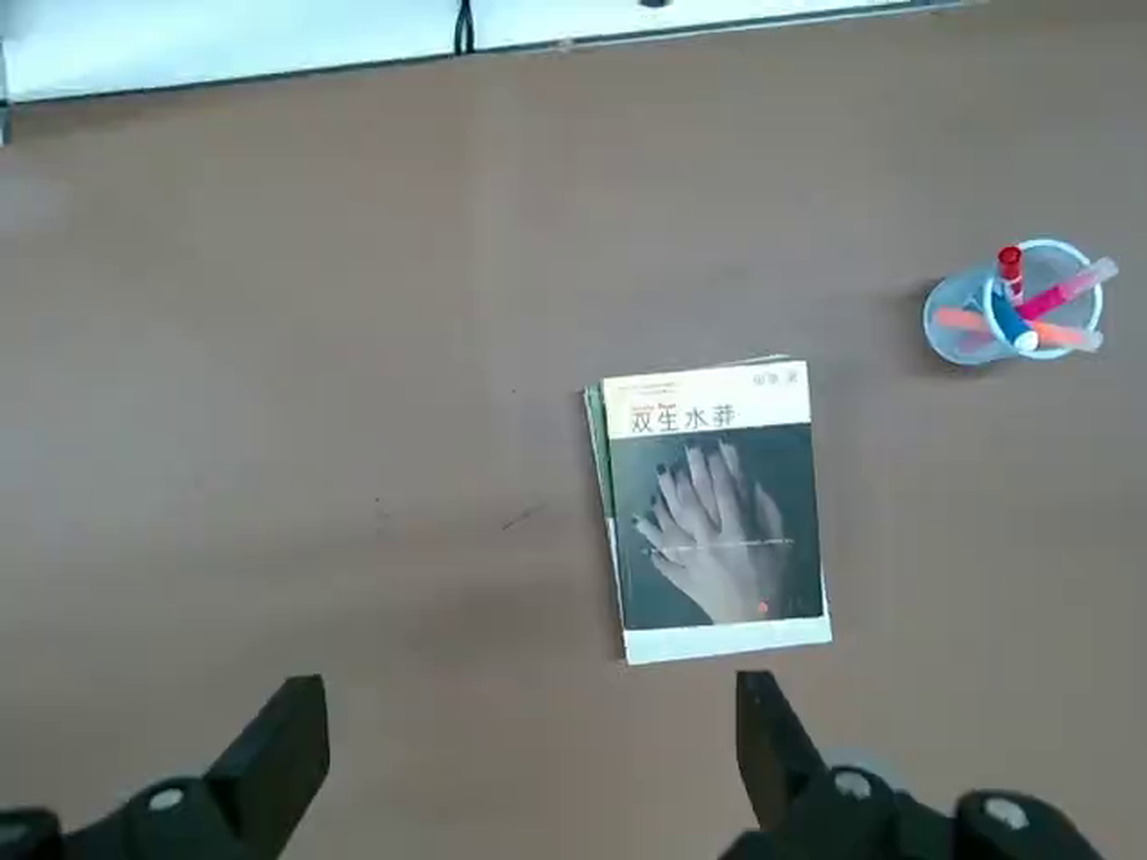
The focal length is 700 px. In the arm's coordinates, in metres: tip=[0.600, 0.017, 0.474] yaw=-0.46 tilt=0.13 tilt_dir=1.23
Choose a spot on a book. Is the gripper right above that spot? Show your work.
Book: pixel (703, 452)
Going straight down, the gripper lands at: (576, 498)
Offset right in the picture ≈ 0.105 m
Offset up in the picture ≈ 0.042 m
Picture right, in the arm's axes = (cos(yaw), sin(yaw)) = (cos(-0.46), sin(-0.46)) = (0.896, -0.444)
Picture up, in the arm's axes = (-sin(yaw), cos(yaw)) = (0.444, 0.896)
Move = offset right * picture right + offset up * picture up = 0.105 * (0.896, -0.444) + 0.042 * (0.444, 0.896) = (0.113, -0.009) m
Goal = tip + move = (0.600, 0.017) + (0.113, -0.009) = (0.713, 0.008) m
Length of the move = sqrt(0.113^2 + (-0.009)^2) = 0.113 m
Lined up (within 0.02 m)? 0.113 >= 0.02, so no
